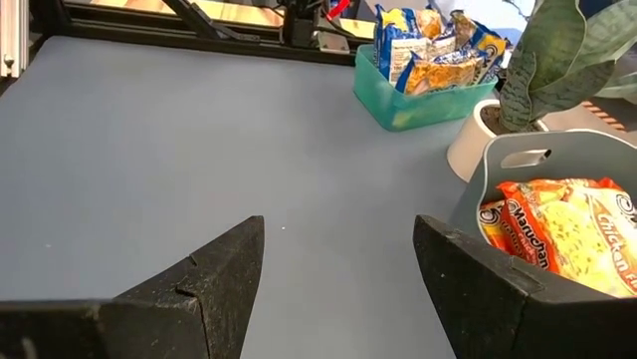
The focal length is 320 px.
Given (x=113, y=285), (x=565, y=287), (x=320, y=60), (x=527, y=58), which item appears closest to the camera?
(x=565, y=287)

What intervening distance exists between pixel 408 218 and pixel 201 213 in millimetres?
219

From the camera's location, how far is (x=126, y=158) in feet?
1.155

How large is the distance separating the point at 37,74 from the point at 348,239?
0.447m

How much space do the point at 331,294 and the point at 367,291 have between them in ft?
0.111

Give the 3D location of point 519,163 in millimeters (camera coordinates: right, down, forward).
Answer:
(198, -16, 316)

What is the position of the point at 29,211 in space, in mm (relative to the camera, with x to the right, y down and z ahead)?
(-264, 30, 294)

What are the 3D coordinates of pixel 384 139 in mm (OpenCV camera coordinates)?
(91, -55, 442)

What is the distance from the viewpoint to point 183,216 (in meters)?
0.318

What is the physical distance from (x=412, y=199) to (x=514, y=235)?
118 millimetres

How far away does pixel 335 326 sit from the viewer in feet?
0.898

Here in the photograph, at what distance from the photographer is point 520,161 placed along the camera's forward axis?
0.318m

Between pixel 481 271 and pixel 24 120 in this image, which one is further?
pixel 24 120

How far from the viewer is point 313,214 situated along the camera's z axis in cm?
34.3

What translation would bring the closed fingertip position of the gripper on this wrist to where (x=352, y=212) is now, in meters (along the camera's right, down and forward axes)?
(0.028, 0.018, 0.244)

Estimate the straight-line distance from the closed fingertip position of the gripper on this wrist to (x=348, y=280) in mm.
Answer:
208

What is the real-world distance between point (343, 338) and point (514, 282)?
0.234 metres

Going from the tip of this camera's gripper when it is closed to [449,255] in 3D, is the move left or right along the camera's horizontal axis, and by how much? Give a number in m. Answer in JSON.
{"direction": "right", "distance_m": 0.024}

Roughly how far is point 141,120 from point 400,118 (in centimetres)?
32.8

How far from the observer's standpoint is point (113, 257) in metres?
0.280

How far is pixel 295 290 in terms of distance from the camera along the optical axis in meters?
0.288

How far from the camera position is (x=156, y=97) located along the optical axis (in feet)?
1.392

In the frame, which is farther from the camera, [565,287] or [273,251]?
[273,251]

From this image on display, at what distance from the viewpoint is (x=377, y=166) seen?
406 millimetres

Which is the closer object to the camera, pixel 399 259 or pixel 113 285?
pixel 113 285

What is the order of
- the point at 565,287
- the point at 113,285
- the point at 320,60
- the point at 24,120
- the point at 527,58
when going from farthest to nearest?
the point at 320,60
the point at 24,120
the point at 527,58
the point at 113,285
the point at 565,287

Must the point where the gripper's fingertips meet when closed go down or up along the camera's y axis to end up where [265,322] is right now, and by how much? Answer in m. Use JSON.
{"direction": "down", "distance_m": 0.099}
